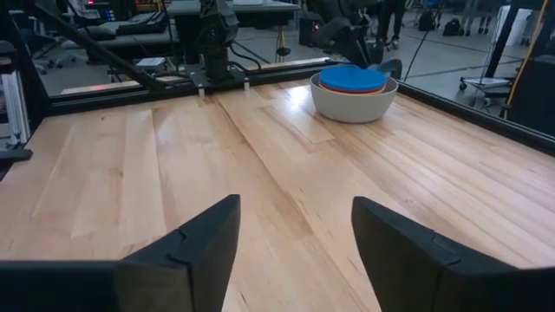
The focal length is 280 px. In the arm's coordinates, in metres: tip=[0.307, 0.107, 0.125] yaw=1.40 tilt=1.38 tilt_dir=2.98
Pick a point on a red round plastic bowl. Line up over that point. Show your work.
Red round plastic bowl: pixel (348, 89)
Spot straight below the gripper: below the image
Offset right in the image ≈ 0.108 m
Offset up in the image ≈ 0.382 m
Image right, in the arm's axes = (cos(yaw), sin(yaw)) = (cos(1.40), sin(1.40)) = (0.170, 0.985)
Image up, in the arm's axes = (-sin(yaw), cos(yaw)) = (-0.985, 0.170)
Move = offset right × image right + offset up × image up = 0.108 × (0.170, 0.985) + 0.382 × (-0.985, 0.170) = (-0.358, 0.171) m
Goal = tip + move = (0.307, 0.107) + (-0.358, 0.171) = (-0.051, 0.278) m
Distance to move = √((-0.358)² + 0.171²) = 0.397 m
Already lined up (within 0.02 m)? 0.397 ≥ 0.02, so no
